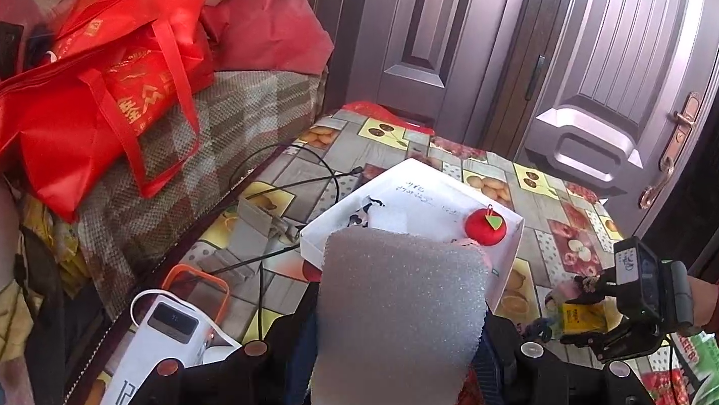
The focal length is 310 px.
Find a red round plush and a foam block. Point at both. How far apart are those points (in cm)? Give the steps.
Red round plush: pixel (478, 228), depth ≈ 48.7 cm
Foam block: pixel (402, 301), depth ≈ 8.7 cm
Difference across the image ≈ 13.6 cm
Depth difference = 48.7 - 8.7 = 40.0 cm
Distance = sqrt(difference across the image^2 + depth difference^2) = sqrt(13.6^2 + 40.0^2) = 42.2 cm
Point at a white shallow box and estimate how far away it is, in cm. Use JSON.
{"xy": [436, 203], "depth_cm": 56.8}
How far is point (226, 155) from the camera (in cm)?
54.2
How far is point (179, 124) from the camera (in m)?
0.39
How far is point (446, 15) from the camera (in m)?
0.83
